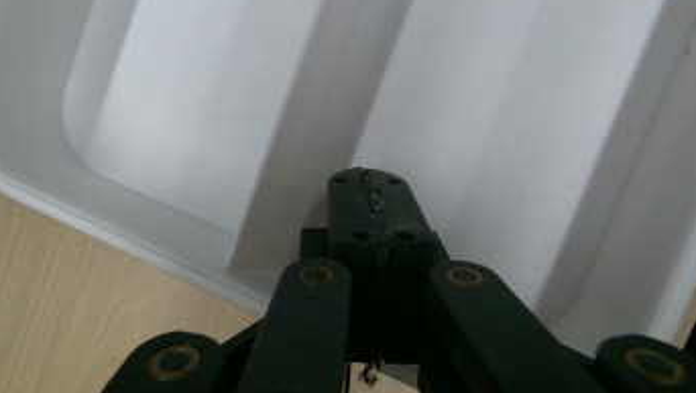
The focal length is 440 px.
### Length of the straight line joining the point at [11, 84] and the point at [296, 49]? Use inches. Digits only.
3.0

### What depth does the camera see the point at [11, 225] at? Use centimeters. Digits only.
24.8

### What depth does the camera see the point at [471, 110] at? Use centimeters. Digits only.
11.7

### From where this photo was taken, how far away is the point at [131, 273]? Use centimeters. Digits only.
23.8

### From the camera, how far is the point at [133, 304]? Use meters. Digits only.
0.239

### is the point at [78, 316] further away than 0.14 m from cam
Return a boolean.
True

